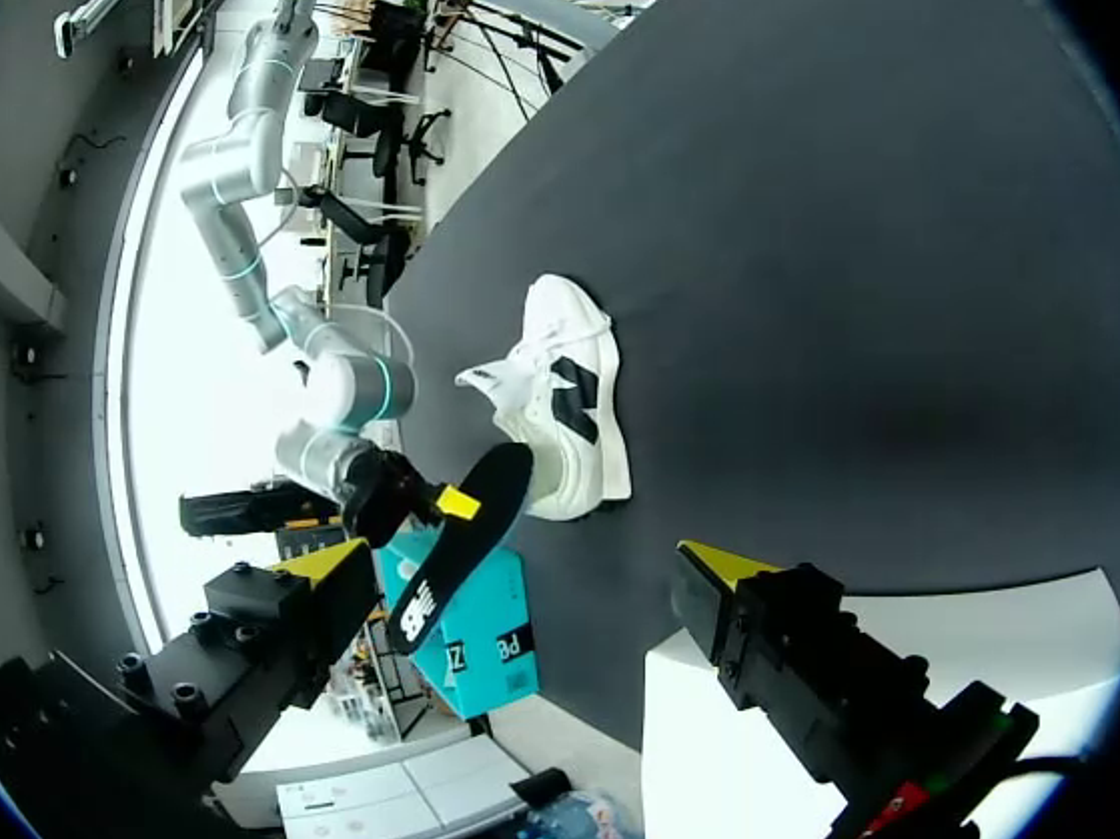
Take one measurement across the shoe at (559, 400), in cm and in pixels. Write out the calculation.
Physical size: about 14.6 cm
Opposite edges: (503, 431), (618, 369)
Apparent size = sqrt((618 - 503)^2 + (431 - 369)^2) = 131 px
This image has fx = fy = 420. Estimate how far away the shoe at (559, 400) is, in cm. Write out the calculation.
Depth = focal length * physical size / apparent size = 420 * 14.6 / 131 = 46.8 cm
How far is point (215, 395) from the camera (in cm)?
268.8
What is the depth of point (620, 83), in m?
0.42
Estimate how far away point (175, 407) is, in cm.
249.4
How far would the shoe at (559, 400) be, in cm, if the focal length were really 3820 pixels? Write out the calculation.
Depth = focal length * physical size / apparent size = 3820 * 14.6 / 131 = 425.7 cm
